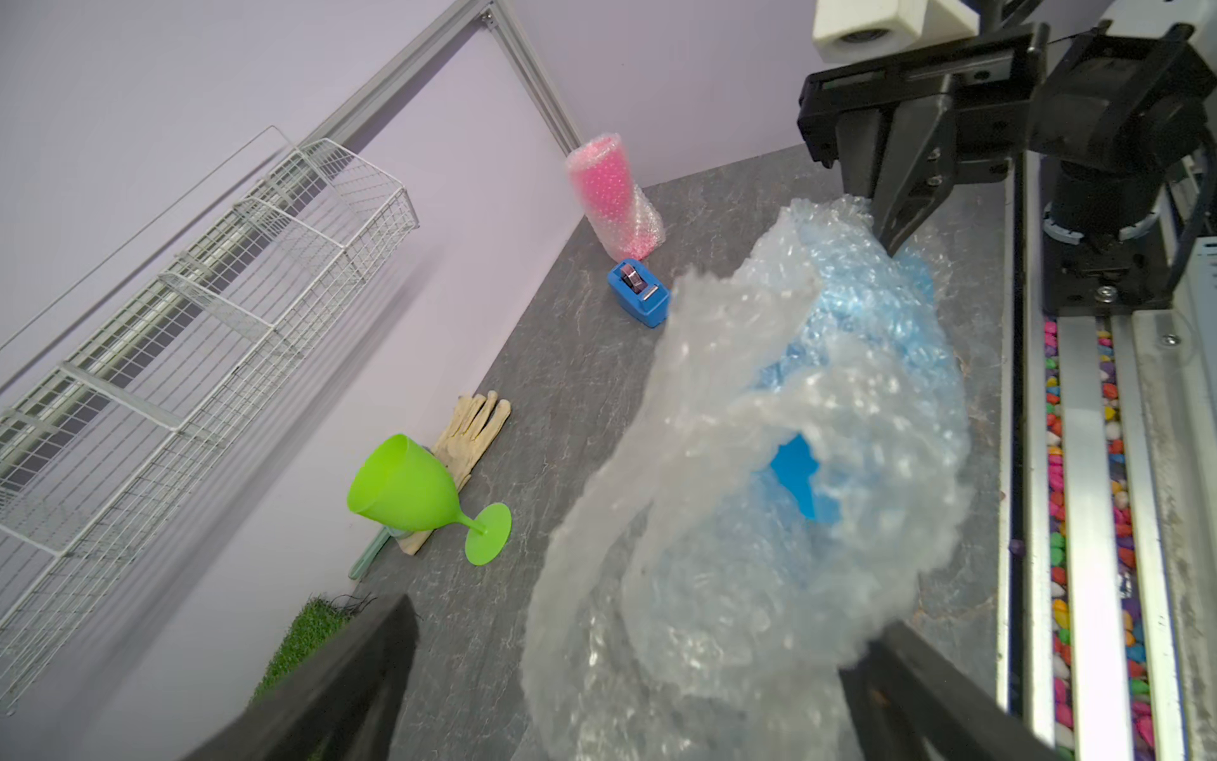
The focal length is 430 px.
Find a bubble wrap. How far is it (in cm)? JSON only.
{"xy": [623, 217], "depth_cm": 68.5}
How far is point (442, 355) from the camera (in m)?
0.77
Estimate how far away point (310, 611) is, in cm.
56.9
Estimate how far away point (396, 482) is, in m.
0.43
